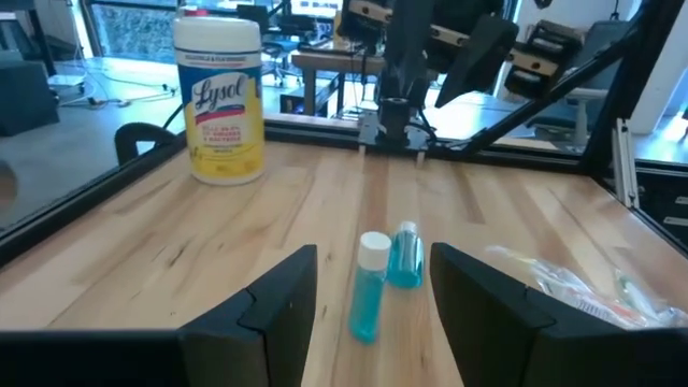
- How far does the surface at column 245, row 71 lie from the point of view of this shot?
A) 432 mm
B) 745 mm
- A
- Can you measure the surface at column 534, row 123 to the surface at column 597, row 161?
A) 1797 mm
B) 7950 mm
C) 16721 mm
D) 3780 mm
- A
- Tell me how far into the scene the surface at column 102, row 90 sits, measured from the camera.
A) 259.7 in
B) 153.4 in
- B
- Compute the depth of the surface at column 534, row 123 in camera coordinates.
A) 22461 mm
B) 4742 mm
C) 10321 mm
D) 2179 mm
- D
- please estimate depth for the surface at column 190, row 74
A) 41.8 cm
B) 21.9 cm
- A
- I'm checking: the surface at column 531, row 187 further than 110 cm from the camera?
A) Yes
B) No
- B
